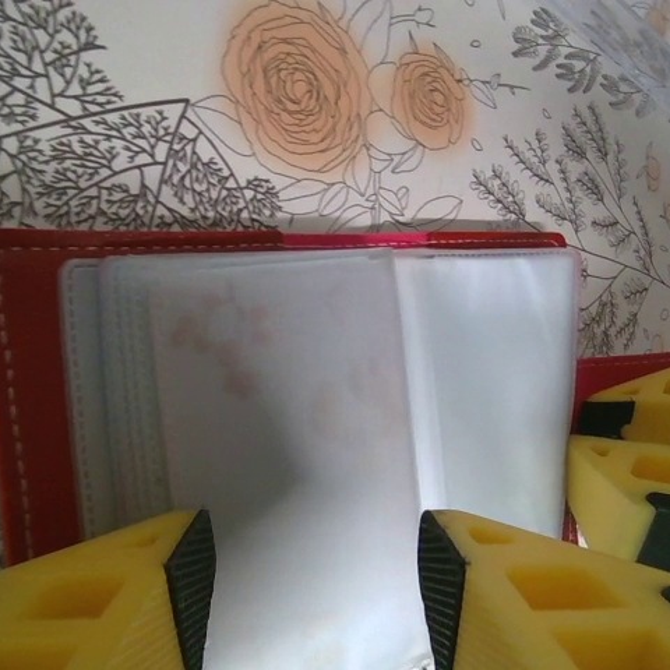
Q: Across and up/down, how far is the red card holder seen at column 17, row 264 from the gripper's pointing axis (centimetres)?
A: 5.0 centimetres left, 4.3 centimetres up.
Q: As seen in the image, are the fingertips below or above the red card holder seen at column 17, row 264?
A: Below.
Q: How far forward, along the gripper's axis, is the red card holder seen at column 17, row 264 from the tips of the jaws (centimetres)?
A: About 1.7 centimetres.
